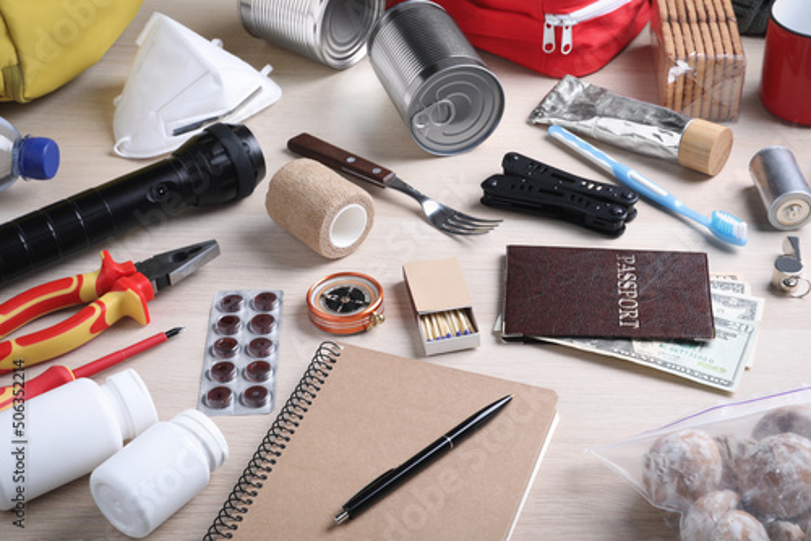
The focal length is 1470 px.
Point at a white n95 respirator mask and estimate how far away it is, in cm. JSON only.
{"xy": [184, 89], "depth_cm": 114.8}
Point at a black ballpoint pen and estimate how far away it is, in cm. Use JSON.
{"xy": [417, 462], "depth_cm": 89.0}
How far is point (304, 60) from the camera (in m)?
1.243
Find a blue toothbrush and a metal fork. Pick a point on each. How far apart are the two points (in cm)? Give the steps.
Blue toothbrush: at (652, 190), depth ≈ 107.7 cm
Metal fork: at (390, 180), depth ≈ 109.0 cm
Offset in the image plane ≈ 19.3 cm
Depth offset = 109.0 − 107.7 = 1.3 cm
Distance = √(offset in the image plane² + depth offset²) = √(19.3² + 1.3²) = 19.3 cm
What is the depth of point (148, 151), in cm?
113.6
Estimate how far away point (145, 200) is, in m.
1.049
